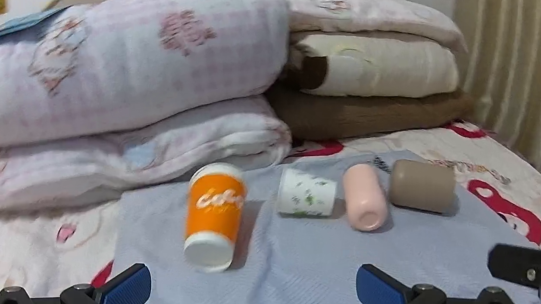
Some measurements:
[request] Is the orange paper cup located at (214, 217) more than 40 millimeters in width? (yes/no)
[reply] Yes
[request] Which is the closer of the two, the light blue cloth or the pink cup located at (364, 197)?
[reply] The light blue cloth
[request] Distance of the orange paper cup located at (214, 217) relative to the pink cup located at (364, 197), in millimeters?
[reply] Roughly 208 millimeters
[request] Give me the depth of the taupe cup located at (423, 185). Use millimeters.
[reply] Roughly 448 millimeters
